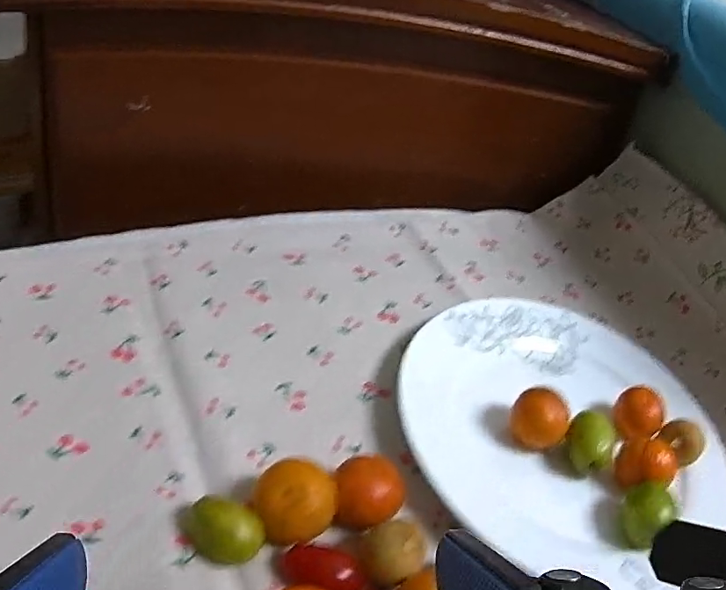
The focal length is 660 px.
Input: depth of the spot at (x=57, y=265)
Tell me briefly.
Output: That's 35.6 centimetres.
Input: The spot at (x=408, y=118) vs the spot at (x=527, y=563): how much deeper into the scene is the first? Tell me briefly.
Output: Something like 20.9 centimetres.
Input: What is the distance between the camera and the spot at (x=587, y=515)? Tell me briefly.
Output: About 30.1 centimetres from the camera.
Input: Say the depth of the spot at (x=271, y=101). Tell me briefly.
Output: Approximately 42.9 centimetres.
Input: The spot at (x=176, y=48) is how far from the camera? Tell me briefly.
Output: Depth: 38.6 centimetres.
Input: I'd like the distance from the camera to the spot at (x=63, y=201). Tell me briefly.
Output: The spot at (x=63, y=201) sits about 42.8 centimetres away.
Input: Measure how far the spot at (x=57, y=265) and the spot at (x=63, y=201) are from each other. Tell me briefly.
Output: Around 9.2 centimetres, point to point.
